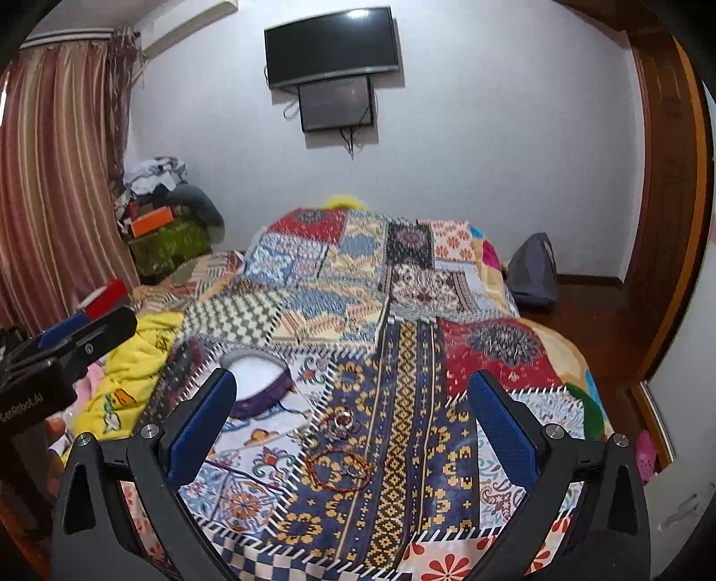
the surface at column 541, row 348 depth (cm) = 31.7
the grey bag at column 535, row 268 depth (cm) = 126.5
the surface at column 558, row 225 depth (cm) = 134.2
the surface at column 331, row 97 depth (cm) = 119.1
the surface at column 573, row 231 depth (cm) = 132.5
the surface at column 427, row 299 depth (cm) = 63.8
